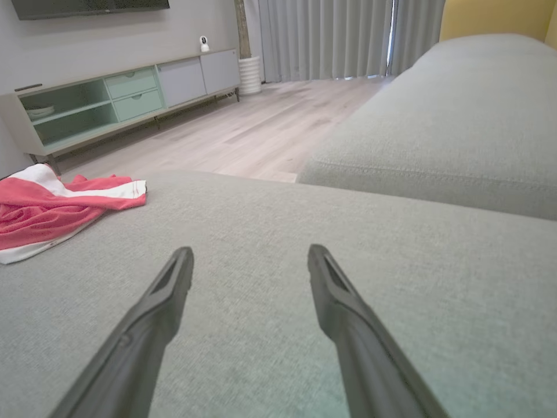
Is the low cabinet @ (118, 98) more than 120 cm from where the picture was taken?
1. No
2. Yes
2.

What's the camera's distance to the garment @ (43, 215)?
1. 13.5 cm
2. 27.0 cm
2.

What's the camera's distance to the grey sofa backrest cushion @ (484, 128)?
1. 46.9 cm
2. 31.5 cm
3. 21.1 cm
1.

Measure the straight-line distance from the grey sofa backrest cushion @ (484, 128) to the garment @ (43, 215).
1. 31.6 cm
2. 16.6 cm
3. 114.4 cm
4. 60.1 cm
4.

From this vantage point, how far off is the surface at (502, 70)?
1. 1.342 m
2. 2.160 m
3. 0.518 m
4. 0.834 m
4.

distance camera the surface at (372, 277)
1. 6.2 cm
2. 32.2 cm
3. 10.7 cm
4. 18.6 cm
4.

